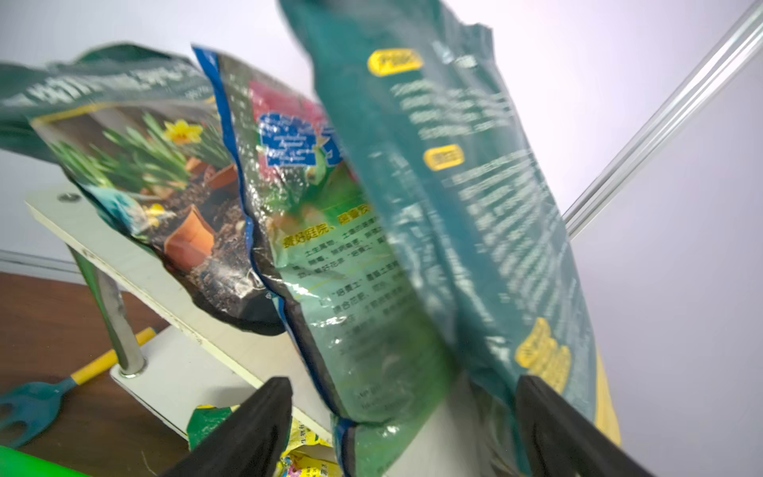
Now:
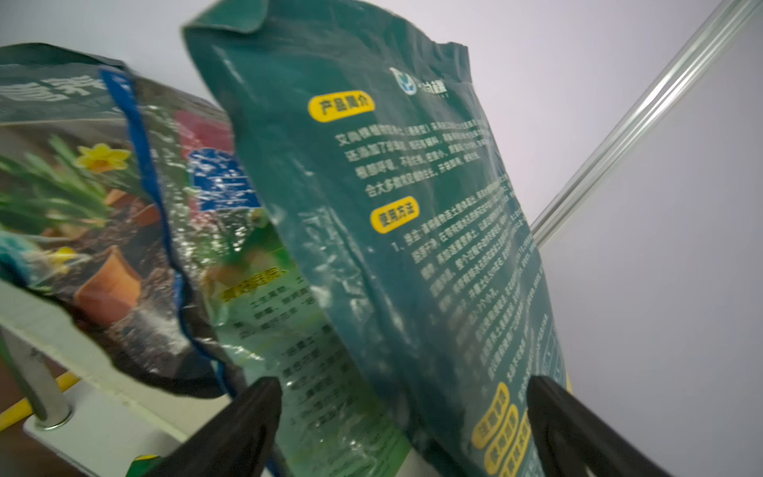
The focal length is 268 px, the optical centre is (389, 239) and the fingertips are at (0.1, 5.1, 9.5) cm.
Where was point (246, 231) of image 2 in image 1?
[303, 186]
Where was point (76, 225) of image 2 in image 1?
[165, 186]
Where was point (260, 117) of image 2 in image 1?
[331, 67]
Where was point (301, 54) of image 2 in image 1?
[360, 17]
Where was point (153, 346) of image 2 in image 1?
[223, 289]
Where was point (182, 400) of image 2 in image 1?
[247, 336]
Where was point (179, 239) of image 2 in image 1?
[251, 190]
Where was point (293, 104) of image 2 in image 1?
[357, 57]
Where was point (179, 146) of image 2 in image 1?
[252, 110]
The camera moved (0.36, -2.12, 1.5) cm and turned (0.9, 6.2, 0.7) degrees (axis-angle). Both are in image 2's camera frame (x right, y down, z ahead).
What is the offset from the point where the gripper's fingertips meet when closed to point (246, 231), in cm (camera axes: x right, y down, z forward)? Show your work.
Same point in image 1: (303, 186)
Lens distortion: small, but non-square pixels can throw off triangulation
Depth by eye ≈ 13.2 cm
Right of the camera = (x - centre x) × depth / focal length = (246 - 389) × 13.2 / 268 = -7.0 cm
Down from the camera = (y - centre y) × depth / focal length = (231 - 239) × 13.2 / 268 = -0.4 cm
Offset = (right, down, depth) - fingertips = (-7.0, -0.4, 13.2) - (0.1, 5.1, 9.5) = (-7.1, -5.5, 3.7) cm
Would closing now pinch that exact spot? no
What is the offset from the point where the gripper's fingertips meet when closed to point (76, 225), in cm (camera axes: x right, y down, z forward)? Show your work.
Same point in image 1: (165, 186)
Lens distortion: small, but non-square pixels can throw off triangulation
Depth by eye ≈ 15.6 cm
Right of the camera = (x - centre x) × depth / focal length = (76 - 389) × 15.6 / 268 = -18.2 cm
Down from the camera = (y - centre y) × depth / focal length = (225 - 239) × 15.6 / 268 = -0.8 cm
Offset = (right, down, depth) - fingertips = (-18.2, -0.8, 15.6) - (0.1, 5.1, 9.5) = (-18.3, -5.9, 6.1) cm
Would closing now pinch that exact spot? no
